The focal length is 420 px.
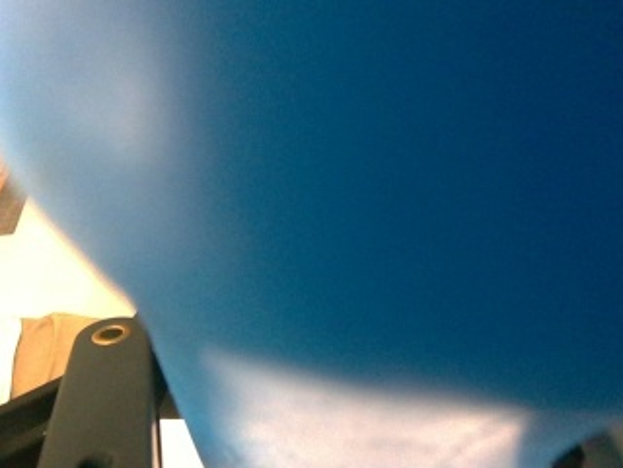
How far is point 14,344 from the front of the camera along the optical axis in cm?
39.9

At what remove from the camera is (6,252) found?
1.186 m

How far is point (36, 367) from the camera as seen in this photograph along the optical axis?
39.1cm

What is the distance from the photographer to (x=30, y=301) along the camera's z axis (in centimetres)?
107.4

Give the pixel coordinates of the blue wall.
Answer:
[382, 195]

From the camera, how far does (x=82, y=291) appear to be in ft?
3.607

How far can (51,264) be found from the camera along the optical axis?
3.812 ft
